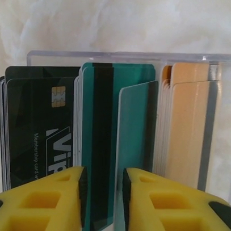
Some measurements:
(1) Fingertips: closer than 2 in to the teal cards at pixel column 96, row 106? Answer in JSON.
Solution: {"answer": true}
